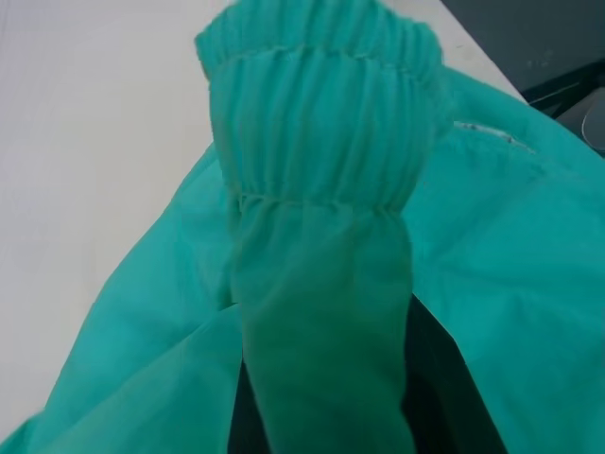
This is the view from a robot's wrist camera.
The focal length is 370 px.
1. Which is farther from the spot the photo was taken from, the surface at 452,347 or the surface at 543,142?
the surface at 543,142
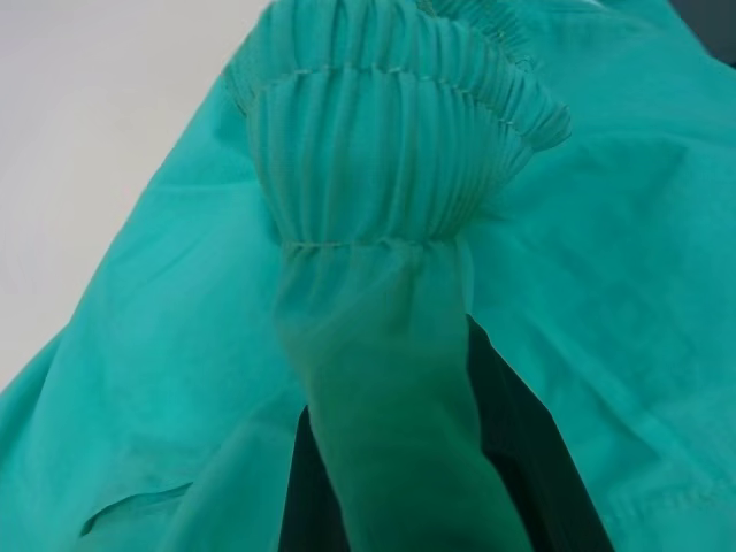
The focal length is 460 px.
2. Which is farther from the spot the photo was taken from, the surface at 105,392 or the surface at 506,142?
the surface at 105,392
